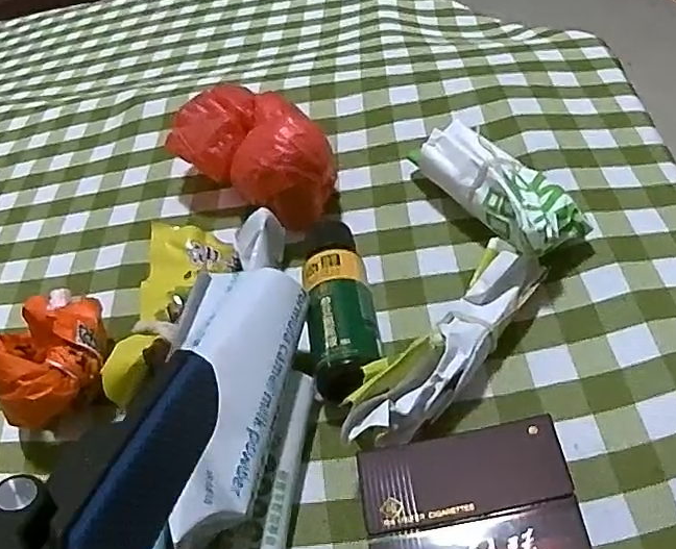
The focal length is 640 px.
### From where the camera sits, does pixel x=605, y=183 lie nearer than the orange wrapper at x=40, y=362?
No.

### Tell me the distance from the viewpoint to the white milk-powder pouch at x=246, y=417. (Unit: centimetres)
17.7 cm.

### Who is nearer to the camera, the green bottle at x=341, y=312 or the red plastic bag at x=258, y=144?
The green bottle.

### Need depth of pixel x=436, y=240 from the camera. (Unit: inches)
9.8 in.

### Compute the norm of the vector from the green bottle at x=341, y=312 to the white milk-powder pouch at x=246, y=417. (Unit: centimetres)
4.8 cm.

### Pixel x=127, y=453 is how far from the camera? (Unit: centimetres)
8.7 cm.

